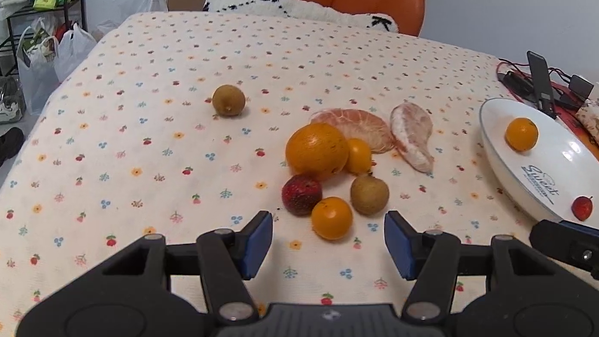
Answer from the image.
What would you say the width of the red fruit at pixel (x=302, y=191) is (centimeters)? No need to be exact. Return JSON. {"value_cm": 2}
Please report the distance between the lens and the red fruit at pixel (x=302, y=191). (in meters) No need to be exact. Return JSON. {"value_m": 0.19}
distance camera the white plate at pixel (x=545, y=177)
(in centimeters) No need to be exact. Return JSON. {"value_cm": 30}
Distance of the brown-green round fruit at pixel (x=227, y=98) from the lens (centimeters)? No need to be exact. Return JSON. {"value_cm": 25}
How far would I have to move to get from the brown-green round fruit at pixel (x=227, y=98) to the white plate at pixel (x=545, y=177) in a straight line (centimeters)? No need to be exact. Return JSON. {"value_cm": 33}
